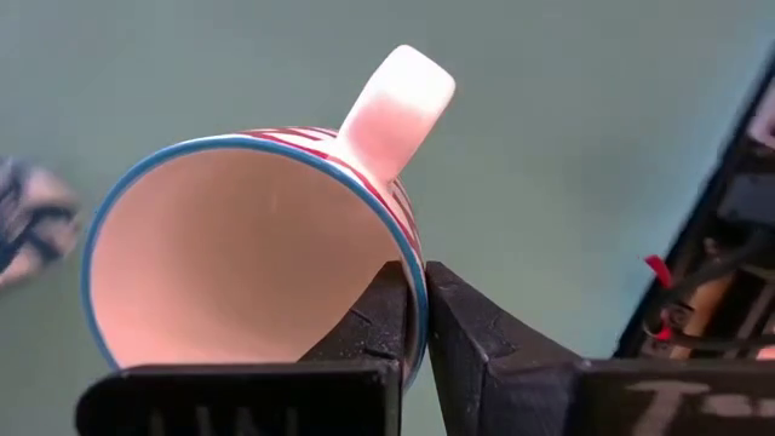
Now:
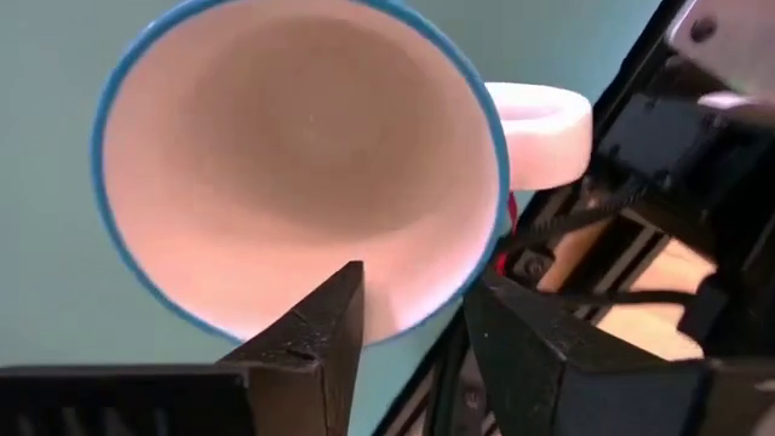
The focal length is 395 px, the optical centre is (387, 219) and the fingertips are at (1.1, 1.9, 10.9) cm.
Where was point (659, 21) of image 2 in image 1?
[743, 124]
